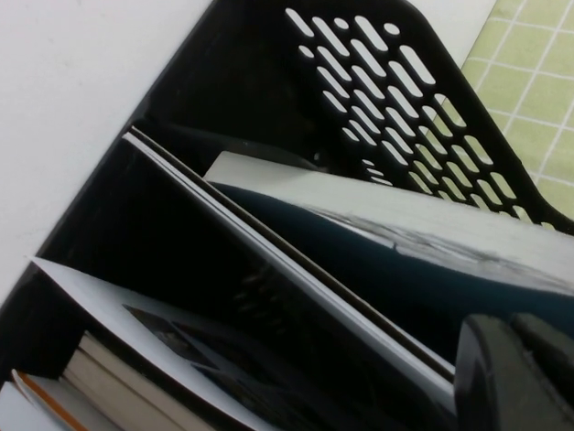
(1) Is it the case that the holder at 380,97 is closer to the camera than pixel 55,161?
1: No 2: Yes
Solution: 1: No
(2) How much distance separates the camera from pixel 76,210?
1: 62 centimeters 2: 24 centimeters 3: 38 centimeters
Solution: 2: 24 centimeters
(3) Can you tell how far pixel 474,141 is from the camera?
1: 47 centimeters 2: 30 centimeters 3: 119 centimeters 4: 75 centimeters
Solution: 2: 30 centimeters
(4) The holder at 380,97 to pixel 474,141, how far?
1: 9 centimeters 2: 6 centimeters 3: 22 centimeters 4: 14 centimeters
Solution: 2: 6 centimeters
